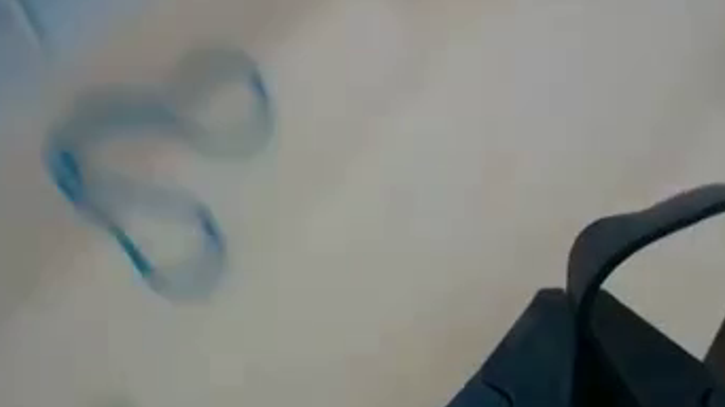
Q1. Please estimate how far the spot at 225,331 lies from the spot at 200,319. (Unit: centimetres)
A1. 1.0 cm

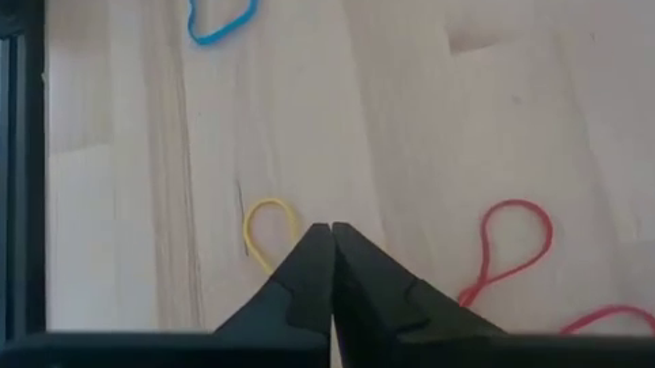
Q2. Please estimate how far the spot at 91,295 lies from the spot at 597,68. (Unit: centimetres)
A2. 26.6 cm

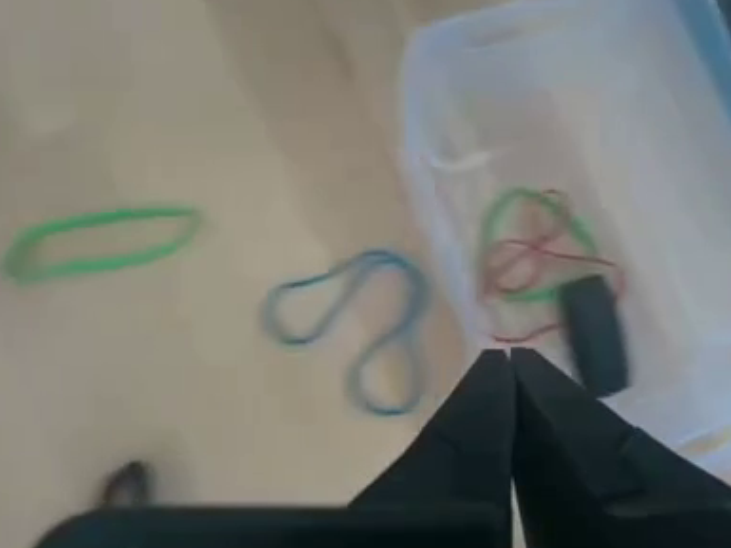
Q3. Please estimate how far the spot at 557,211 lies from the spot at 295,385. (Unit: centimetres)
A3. 15.5 cm

